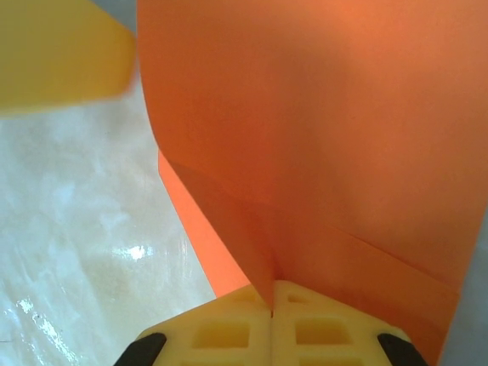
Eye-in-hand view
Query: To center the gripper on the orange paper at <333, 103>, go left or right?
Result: right
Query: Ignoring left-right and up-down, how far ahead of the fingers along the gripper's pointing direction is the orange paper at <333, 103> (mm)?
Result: 17 mm
